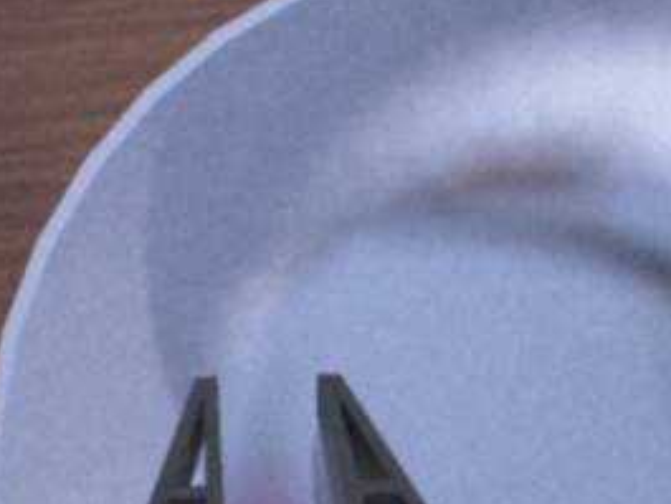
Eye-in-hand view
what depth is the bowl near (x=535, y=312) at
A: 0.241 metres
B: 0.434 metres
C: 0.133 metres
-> A: 0.241 metres
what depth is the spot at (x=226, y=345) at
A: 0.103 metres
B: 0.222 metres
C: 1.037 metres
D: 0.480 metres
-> B: 0.222 metres
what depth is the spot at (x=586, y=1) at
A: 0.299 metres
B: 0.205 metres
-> B: 0.205 metres
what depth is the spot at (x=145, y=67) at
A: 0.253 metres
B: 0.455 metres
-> A: 0.253 metres
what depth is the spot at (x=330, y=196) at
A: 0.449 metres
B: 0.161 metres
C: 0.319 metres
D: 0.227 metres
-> D: 0.227 metres
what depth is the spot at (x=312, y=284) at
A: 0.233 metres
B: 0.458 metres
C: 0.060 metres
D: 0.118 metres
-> A: 0.233 metres
